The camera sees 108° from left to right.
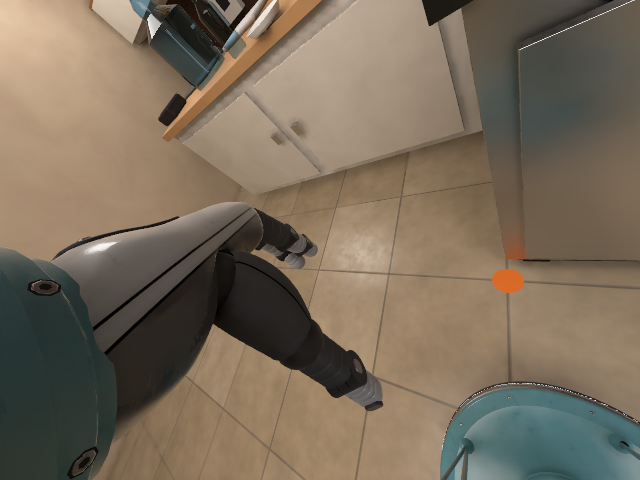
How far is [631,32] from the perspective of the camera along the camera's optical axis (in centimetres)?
25.0

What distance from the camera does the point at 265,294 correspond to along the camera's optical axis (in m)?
0.083

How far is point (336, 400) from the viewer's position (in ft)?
3.359

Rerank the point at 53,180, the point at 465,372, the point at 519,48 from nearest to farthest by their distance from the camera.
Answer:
1. the point at 519,48
2. the point at 465,372
3. the point at 53,180

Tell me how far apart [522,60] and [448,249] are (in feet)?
2.722

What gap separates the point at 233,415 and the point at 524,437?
4.519 feet

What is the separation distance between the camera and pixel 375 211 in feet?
4.473

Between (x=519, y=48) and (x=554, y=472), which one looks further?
(x=554, y=472)

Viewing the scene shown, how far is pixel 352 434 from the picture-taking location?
3.046 ft

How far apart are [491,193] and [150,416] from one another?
271.9cm

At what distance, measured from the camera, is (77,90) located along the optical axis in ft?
5.785

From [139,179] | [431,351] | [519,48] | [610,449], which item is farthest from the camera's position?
[139,179]

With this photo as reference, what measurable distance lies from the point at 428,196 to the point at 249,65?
3.473 ft

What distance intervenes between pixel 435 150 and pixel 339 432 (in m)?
1.438

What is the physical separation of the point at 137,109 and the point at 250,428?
2578mm

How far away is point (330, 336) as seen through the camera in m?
1.181

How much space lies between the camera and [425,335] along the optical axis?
3.040 feet

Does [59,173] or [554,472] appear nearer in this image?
[554,472]

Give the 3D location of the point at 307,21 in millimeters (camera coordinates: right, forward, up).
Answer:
(-48, 902, 839)

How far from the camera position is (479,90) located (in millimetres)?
356

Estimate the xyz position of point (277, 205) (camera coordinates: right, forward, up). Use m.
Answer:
(-0.376, 2.078, 0.306)

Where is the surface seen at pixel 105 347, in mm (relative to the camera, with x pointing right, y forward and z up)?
(-42, 45, -21)

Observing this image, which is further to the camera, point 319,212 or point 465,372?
point 319,212
